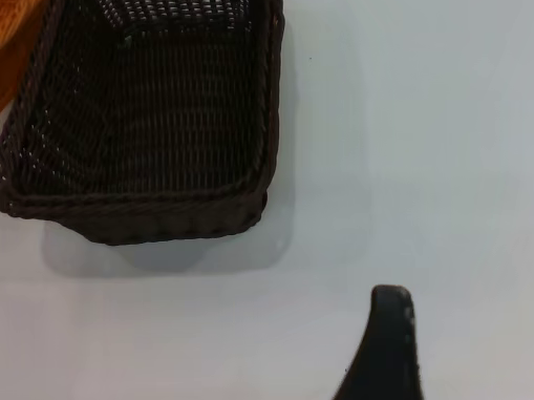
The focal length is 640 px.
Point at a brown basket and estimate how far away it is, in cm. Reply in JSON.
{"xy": [141, 133], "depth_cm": 56.4}
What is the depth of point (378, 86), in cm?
59.2
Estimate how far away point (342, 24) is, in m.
0.64
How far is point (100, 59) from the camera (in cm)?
59.5
